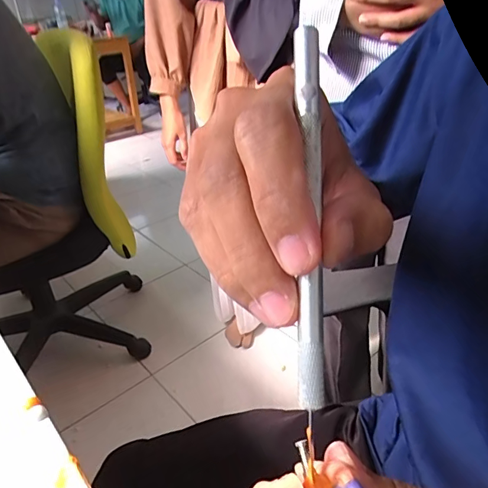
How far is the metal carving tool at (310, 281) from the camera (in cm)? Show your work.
Edges: (307, 25), (307, 464)
Actual span across the line of sight ≈ 13.3 cm
Span in the image = 464 - 25 = 439 px
Focal length ≈ 420 px
Distance = focal length * actual span / span in the image = 420 * 13.3 / 439 = 12.7 cm
